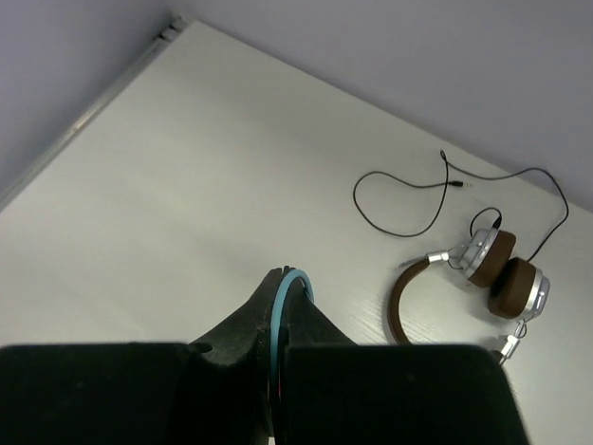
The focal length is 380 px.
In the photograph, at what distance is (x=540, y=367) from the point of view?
458 mm

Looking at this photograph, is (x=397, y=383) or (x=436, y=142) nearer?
(x=397, y=383)

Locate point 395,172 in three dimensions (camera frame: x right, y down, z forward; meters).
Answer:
(0.150, -0.076, 0.569)

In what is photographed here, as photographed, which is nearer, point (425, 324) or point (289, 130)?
point (425, 324)

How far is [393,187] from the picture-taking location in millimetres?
560

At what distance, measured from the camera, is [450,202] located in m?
0.547

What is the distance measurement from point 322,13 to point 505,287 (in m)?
0.438

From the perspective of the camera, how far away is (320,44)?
1.902 ft

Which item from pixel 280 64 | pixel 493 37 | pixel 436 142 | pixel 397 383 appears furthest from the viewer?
pixel 280 64

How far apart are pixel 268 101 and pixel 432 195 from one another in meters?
0.305

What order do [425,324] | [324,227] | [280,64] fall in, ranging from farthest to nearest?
[280,64], [324,227], [425,324]

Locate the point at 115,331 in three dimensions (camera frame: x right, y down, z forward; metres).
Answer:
(-0.242, 0.146, 0.496)

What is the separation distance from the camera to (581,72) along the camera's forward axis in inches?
15.70

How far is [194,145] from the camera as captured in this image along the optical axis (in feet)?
1.975

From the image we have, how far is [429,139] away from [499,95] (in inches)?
5.04

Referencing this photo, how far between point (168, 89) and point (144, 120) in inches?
2.78

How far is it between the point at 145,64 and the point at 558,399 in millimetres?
822

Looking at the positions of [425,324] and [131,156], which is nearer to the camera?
[425,324]

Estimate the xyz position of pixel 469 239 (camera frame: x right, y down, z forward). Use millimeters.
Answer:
(243, 24, 524)

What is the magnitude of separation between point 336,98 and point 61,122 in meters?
0.487

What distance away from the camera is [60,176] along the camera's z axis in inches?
23.22

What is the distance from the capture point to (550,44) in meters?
0.393

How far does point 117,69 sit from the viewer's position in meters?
0.708
